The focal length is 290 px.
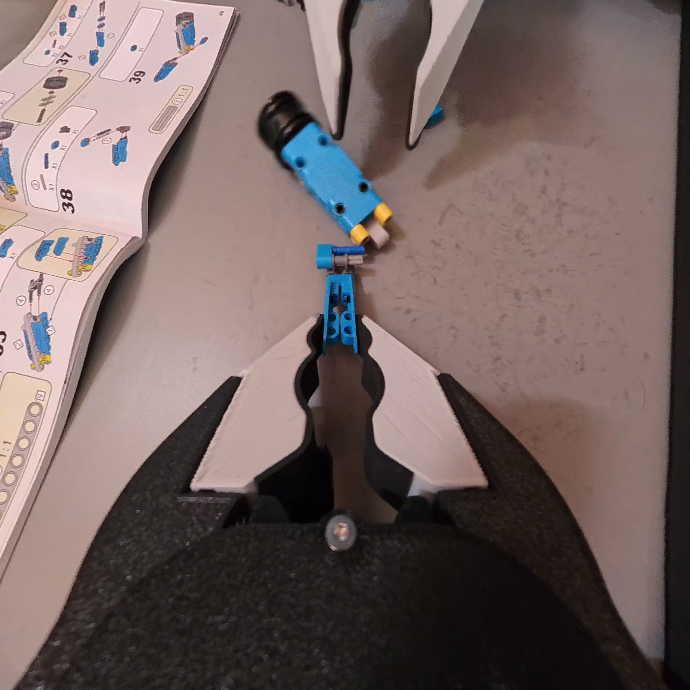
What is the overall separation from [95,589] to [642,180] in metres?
0.290

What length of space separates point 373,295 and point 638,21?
0.910 feet

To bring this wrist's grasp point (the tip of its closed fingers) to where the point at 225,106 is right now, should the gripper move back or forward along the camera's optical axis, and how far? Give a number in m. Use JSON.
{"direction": "forward", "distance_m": 0.036}

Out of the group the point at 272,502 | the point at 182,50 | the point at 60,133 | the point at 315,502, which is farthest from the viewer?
the point at 182,50

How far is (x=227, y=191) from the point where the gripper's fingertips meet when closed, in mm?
108

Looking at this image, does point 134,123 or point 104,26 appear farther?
point 104,26

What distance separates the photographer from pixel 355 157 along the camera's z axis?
17.9 cm

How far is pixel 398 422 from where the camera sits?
78 mm

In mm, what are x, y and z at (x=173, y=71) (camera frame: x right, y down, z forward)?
(-113, -180, 191)

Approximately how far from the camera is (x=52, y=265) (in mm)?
147

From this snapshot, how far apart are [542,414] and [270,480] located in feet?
0.464

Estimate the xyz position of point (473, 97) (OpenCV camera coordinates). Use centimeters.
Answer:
(8.4, -16.2, 18.9)

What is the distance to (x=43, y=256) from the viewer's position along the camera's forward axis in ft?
0.486

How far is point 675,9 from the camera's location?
0.671ft

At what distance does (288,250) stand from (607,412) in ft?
0.616

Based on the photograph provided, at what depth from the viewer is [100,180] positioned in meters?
0.160

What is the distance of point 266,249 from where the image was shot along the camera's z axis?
0.166 metres

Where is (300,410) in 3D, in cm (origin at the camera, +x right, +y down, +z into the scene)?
(-1.2, 1.8, 8.1)

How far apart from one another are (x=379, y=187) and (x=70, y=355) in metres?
0.187

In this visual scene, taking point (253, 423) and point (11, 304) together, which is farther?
point (11, 304)

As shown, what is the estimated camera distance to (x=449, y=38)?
0.116 meters

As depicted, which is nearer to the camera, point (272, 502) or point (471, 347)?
point (272, 502)

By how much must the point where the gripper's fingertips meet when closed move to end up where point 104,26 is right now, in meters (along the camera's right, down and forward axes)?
(-0.166, -0.206, 0.048)

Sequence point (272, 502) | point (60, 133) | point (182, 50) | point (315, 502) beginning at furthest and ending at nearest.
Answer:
1. point (182, 50)
2. point (60, 133)
3. point (315, 502)
4. point (272, 502)

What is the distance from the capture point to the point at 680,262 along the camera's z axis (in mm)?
158

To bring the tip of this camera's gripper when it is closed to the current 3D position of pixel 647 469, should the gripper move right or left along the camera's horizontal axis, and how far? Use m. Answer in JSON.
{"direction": "right", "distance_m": 0.145}

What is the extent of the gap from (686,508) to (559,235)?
0.472ft
